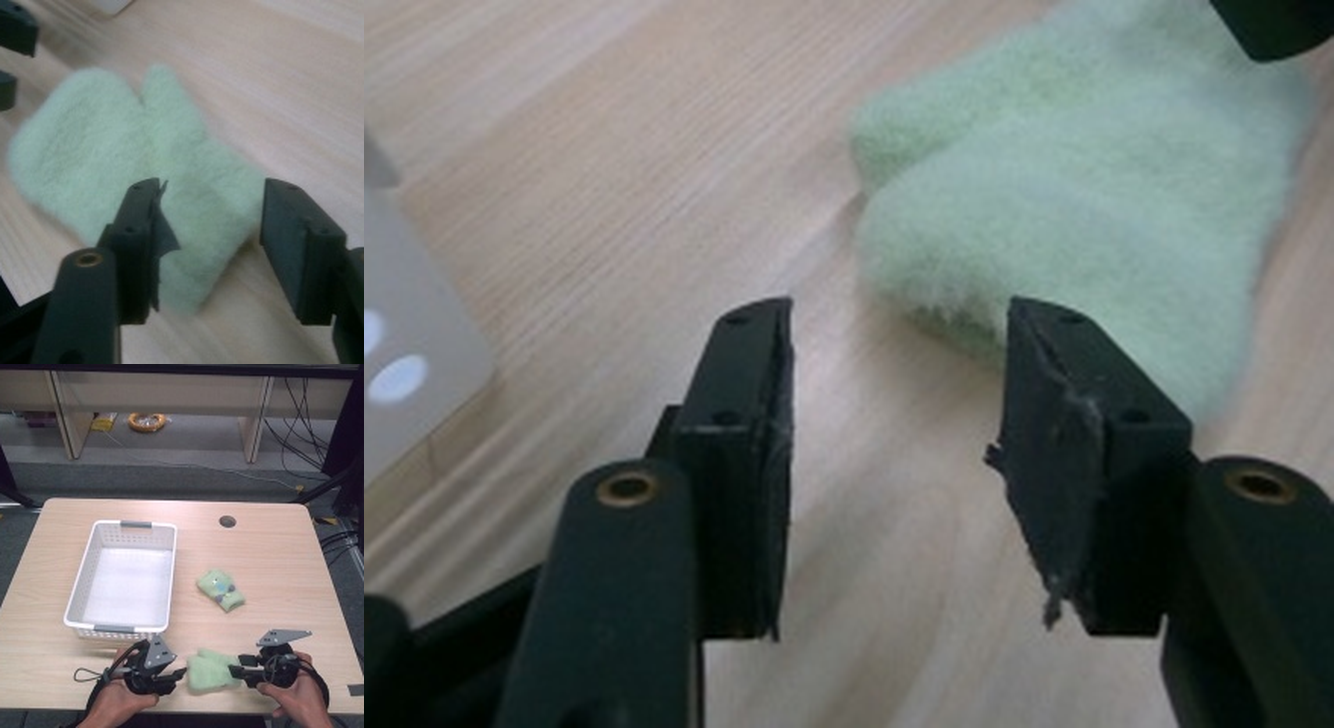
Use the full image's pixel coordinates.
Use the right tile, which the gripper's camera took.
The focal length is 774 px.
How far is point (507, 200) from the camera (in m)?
0.16
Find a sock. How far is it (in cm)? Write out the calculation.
Location: (1090, 183)
Edges: (859, 111), (1276, 230)
Span in the image = √((1276 - 859)² + (230 - 111)²) = 434 px
True span ≈ 8.0 cm
Distance = focal length × true span / span in the image = 774 × 8.0 / 434 = 14.3 cm
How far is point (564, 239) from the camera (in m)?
0.16
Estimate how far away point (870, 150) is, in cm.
15.0
